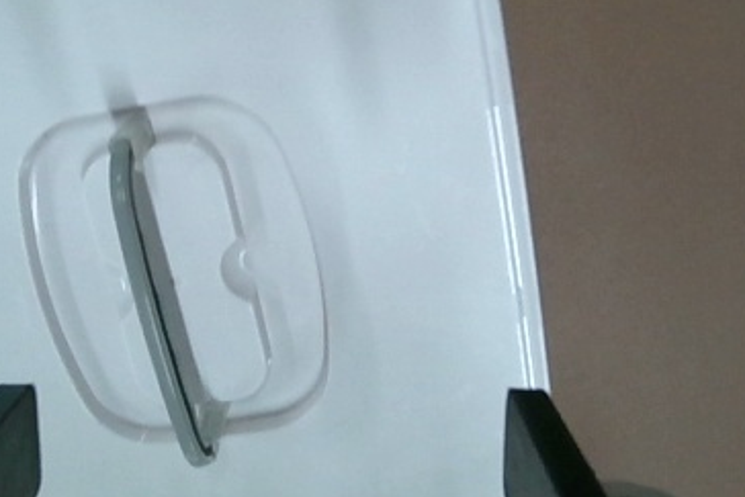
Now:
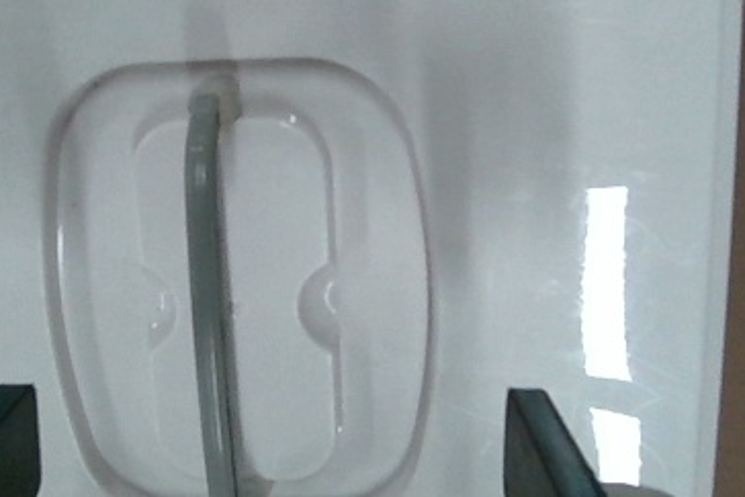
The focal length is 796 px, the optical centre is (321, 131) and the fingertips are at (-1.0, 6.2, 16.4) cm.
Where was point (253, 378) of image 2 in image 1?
[198, 330]
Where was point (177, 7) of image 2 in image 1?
[94, 73]
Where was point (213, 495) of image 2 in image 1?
[175, 425]
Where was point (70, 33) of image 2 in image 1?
[21, 102]
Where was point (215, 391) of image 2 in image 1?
[161, 351]
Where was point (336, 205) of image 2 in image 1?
[236, 197]
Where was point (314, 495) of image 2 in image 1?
[259, 408]
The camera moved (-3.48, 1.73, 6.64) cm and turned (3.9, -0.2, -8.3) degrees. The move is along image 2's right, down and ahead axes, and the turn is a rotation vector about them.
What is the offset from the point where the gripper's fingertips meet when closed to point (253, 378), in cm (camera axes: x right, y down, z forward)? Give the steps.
Match in image 1: (198, 330)
Lens distortion: small
With the camera's turn undone = (198, 330) rotated by (-3.9, 0.2, 8.3) degrees = (167, 368)
Parallax in x = 167 - 253 = -86 px
Pixels from centre = 167 - 321 = -154 px
Depth = (focal length * move right - pixels from centre * move ahead) / parallax = (796 * (-3.48) - (-154) * 6.64) / (-86) = (-2770.08 - (-1022.56)) / (-86) = -1747.52 / (-86) = 20.3 cm
Right of the camera = (x - centre x) * depth / focal length = (253 - 321) * 20.3 / 796 = -1.7 cm
Down from the camera = (y - centre y) * depth / focal length = (378 - 131) * 20.3 / 796 = 6.3 cm
Offset = (right, down, depth) - fingertips = (-1.7, 6.3, 20.3) - (-1.0, 6.2, 16.4) = (-0.7, 0.1, 3.9) cm
Would closing now pinch that exact spot? no
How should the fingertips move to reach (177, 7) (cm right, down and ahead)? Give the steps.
Match in image 1: (94, 73)
Lens distortion: small
With the camera's turn undone = (94, 73) rotated by (-3.9, 0.2, 8.3) degrees = (105, 95)
Parallax in y = 95 - 7 = 88 px
Pixels from centre = 95 - 131 = -36 px
Depth = (focal length * move down - pixels from centre * move ahead) / parallax = (796 * 1.73 - (-36) * 6.64) / 88 = (1377.08 - (-239.04)) / 88 = 1616.12 / 88 = 18.4 cm
Right of the camera = (x - centre x) * depth / focal length = (177 - 321) * 18.4 / 796 = -3.3 cm
Down from the camera = (y - centre y) * depth / focal length = (7 - 131) * 18.4 / 796 = -2.9 cm
Offset = (right, down, depth) - fingertips = (-3.3, -2.9, 18.4) - (-1.0, 6.2, 16.4) = (-2.3, -9.1, 2.0) cm
Would closing now pinch that exact spot? no
